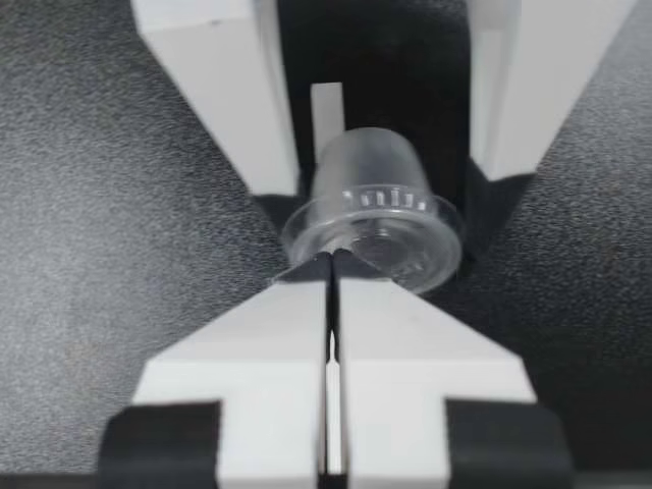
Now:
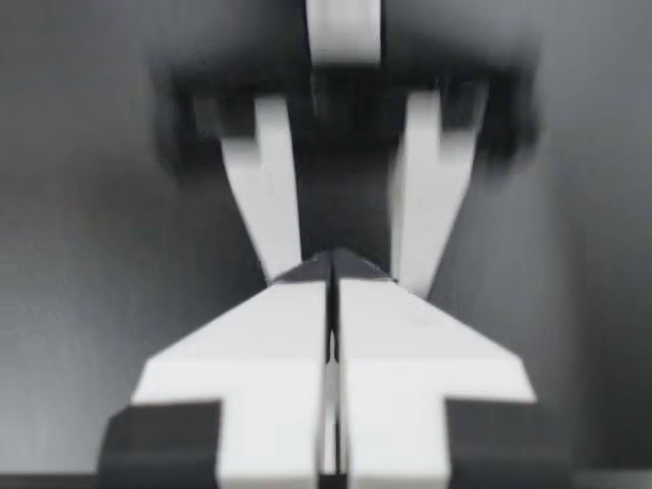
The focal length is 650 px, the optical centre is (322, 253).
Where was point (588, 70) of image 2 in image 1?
out of view
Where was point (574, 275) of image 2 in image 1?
out of view
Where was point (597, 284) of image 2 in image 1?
out of view
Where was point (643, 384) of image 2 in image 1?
out of view
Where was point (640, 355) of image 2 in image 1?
out of view
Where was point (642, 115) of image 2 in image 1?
out of view
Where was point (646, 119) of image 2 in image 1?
out of view
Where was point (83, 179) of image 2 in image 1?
out of view
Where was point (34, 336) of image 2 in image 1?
out of view
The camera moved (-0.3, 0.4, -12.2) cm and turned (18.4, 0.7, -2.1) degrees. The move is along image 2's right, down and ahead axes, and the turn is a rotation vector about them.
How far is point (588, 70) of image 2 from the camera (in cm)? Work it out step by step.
In image 1: out of view, so can't triangulate
Depth ≈ 37.7 cm
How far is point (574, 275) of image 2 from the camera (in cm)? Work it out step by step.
In image 1: out of view, so can't triangulate
Depth ≈ 32.0 cm
